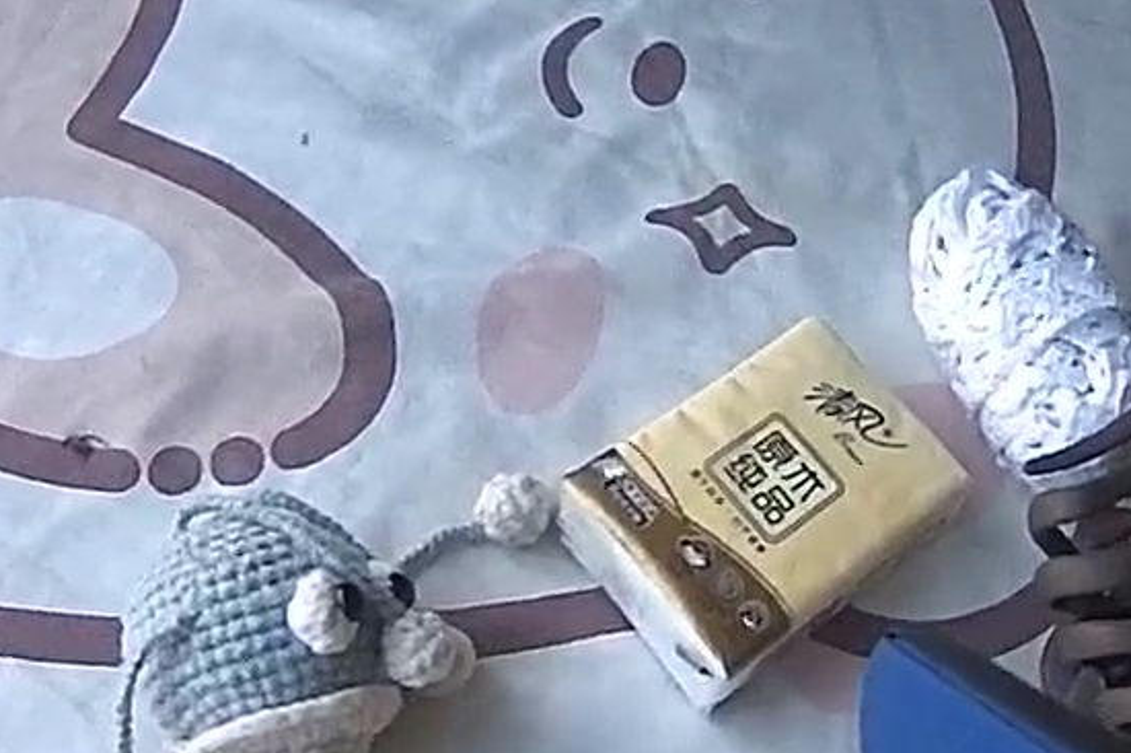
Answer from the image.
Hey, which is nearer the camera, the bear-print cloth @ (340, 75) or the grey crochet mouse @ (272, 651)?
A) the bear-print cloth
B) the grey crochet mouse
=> B
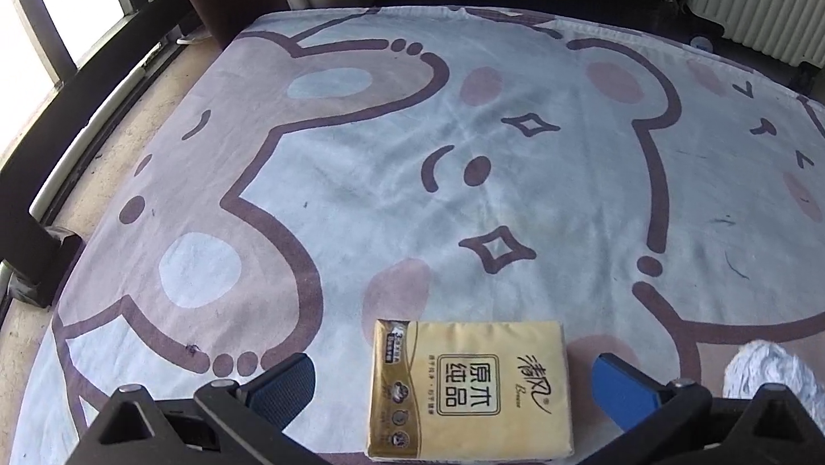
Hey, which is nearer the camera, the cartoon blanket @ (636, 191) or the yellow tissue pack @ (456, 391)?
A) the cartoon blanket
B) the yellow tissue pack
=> B
